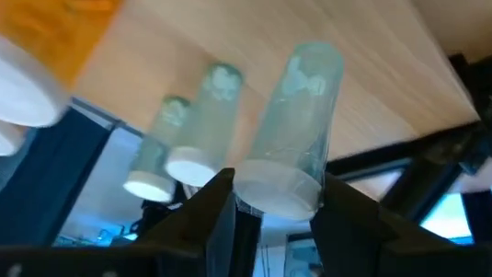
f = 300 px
jaw alignment to the orange bottle @ (x=47, y=27) = Left by 8.1 centimeters and up by 5.2 centimeters
the orange bottle @ (x=47, y=27) offset from fingertips along pointing direction = 1.4 centimeters
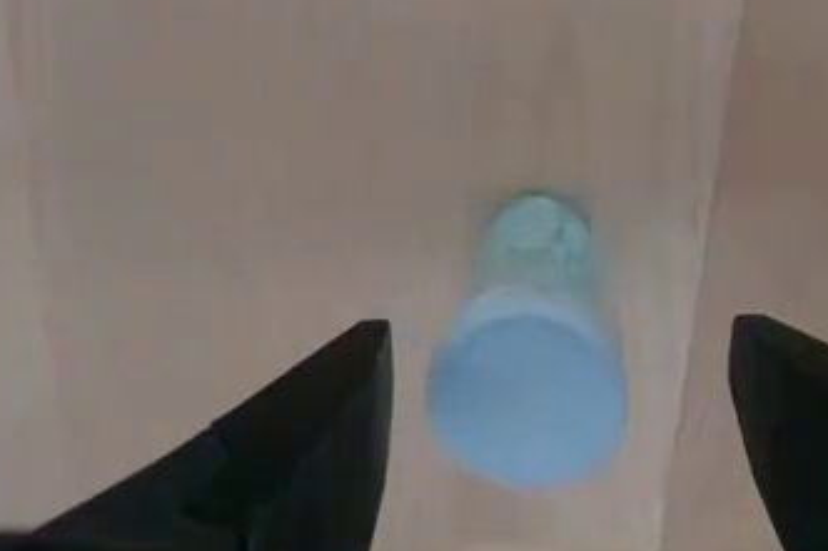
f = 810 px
jaw alignment to the small pale-green-topped round medicine bottle @ (x=529, y=360) = Left by 0.5 centimeters and up by 0.3 centimeters
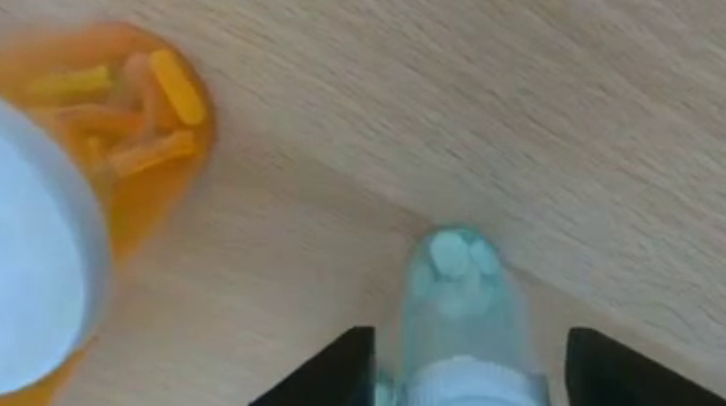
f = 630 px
jaw alignment to the amber bottle @ (x=121, y=109) = Left by 7.0 centimeters and up by 3.7 centimeters
